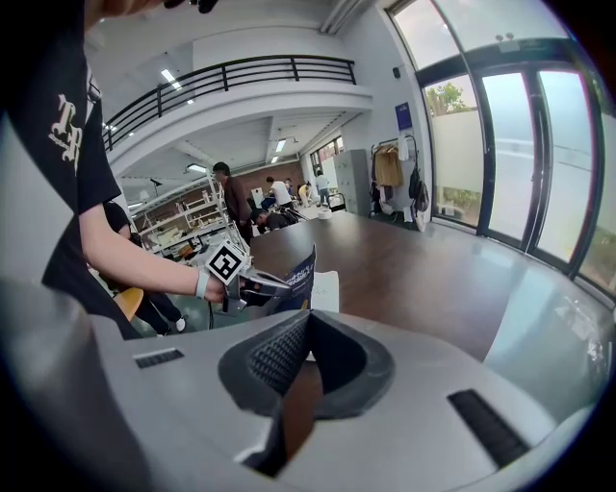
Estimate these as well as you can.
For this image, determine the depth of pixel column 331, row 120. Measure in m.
Roughly 3.454 m.

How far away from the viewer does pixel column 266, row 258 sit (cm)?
Pixel column 266, row 258 sits about 71.8 cm away.

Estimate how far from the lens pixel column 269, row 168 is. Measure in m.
Pixel column 269, row 168 sits about 5.219 m away.

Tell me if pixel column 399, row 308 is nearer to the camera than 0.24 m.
No

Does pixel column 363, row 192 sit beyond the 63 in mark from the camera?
Yes

